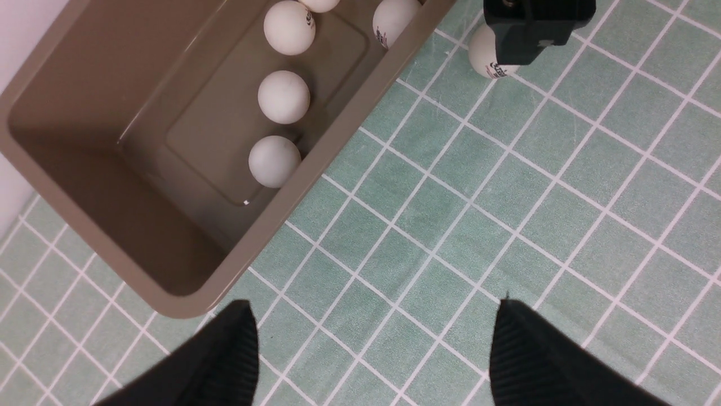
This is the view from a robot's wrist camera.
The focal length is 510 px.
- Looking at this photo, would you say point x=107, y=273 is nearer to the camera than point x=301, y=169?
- Nope.
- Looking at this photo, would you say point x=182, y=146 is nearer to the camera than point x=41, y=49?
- Nope.
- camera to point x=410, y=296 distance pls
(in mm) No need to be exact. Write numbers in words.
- Three hundred seventy-six millimetres.
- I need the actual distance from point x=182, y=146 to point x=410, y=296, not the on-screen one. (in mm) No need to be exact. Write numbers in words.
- Two hundred thirty millimetres.
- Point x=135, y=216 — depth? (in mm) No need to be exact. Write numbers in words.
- Three hundred eighty-three millimetres.
